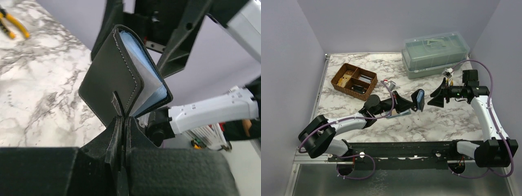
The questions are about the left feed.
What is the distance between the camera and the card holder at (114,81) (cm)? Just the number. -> 15.1
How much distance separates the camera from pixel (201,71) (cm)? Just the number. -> 65.1
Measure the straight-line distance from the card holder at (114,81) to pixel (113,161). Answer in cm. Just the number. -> 8.9
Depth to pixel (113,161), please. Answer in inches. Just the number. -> 3.0
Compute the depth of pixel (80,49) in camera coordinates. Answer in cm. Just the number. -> 59.2
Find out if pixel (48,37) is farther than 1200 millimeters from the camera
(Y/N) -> N
